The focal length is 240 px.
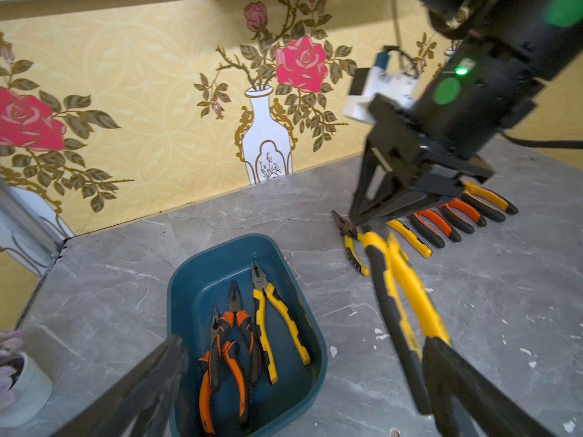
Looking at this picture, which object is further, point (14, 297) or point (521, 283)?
point (14, 297)

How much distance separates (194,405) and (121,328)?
0.19m

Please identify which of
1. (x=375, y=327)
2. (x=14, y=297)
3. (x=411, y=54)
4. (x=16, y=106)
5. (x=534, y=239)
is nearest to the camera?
(x=375, y=327)

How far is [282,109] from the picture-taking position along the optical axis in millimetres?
590

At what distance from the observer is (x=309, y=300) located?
1.254 ft

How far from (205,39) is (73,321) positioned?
518mm

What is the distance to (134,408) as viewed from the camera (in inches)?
2.96

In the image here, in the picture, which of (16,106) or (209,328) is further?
(16,106)

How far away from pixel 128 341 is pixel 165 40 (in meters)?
0.48

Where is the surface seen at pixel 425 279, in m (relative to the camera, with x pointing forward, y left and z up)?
(0.377, -0.209, -0.088)

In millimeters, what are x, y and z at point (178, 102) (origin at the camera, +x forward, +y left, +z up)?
(509, 233, 227)

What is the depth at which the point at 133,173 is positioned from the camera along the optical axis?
1.841ft

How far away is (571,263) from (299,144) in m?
0.56

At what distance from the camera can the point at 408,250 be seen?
42.1 centimetres

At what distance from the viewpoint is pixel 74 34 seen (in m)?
0.41

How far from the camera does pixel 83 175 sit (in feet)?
1.75

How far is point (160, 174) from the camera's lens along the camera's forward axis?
582mm

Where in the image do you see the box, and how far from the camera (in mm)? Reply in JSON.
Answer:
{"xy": [193, 295], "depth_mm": 399}
